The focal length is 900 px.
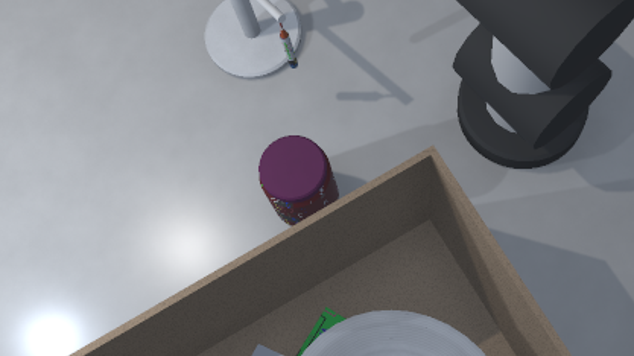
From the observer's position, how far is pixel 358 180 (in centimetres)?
97.9

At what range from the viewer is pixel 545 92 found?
32.42 inches

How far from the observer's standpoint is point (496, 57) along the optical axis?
2.665ft

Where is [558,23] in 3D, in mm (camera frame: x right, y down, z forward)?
(182, -116, 668)

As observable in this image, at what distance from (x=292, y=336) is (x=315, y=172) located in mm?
183

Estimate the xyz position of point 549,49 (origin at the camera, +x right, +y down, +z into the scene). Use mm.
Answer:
(178, -98, 679)

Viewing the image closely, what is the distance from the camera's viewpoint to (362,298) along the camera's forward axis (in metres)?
0.938

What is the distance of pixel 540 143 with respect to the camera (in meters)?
0.877

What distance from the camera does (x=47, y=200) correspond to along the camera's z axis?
3.325 ft

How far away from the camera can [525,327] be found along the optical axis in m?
0.772

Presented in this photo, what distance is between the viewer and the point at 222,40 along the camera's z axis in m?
1.032

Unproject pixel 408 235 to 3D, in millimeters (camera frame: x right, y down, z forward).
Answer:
(97, 60, 952)

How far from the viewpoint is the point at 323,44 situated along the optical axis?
103.1 centimetres
